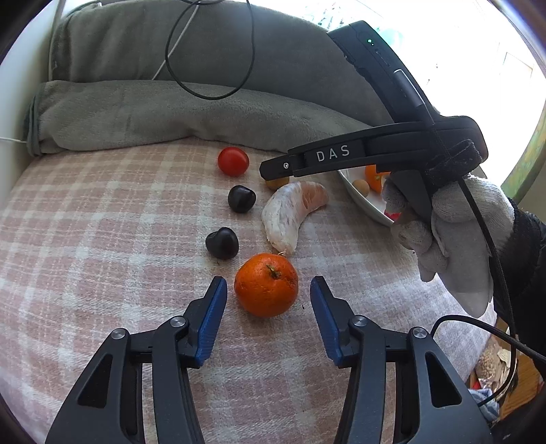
- whats closer to the camera point (272, 239) or point (299, 220)
- Point (272, 239)
- Measure point (172, 203) to point (272, 239), straight line. A rough figure will do. Write numbers in words.
- Ninety-two millimetres
- Tell me which of point (318, 269) and point (267, 354) is more distant from the lens.
- Point (318, 269)
- How far into the scene is point (302, 358), counting from the camera? A rough figure will do. Write numbers in words.
- One hundred sixteen millimetres
- distance camera point (390, 93)
A rough figure will do. Write numbers in words.
- Eighty millimetres
- Please report the distance between the lens and point (172, 203). A rough figure will do. Write numbers in words.
- One hundred sixty-eight millimetres
